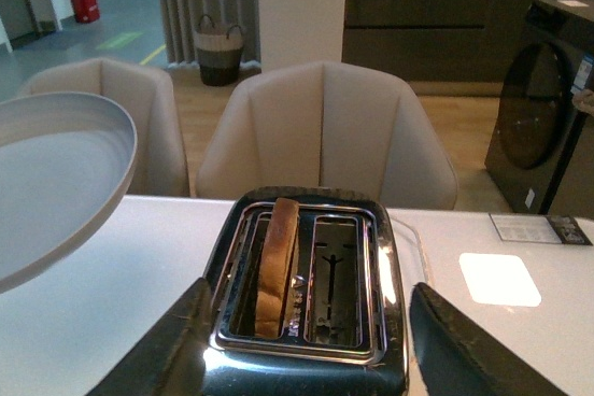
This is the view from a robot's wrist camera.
[request] How far left or right of the fingertips is the bread? Give it in cm.
[reply] 0.4 cm to the left
[request] tcp to the bread along the approach axis, how far
Give it in cm.
[reply] 16.9 cm
[request] Are your fingers closer to the toaster or the plate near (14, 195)?
[reply] The toaster
